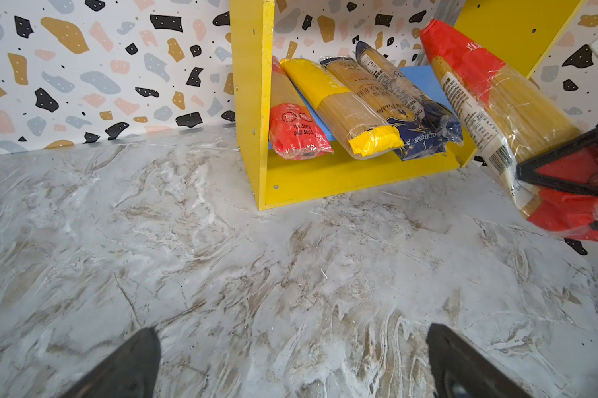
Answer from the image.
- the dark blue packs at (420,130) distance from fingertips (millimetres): 379
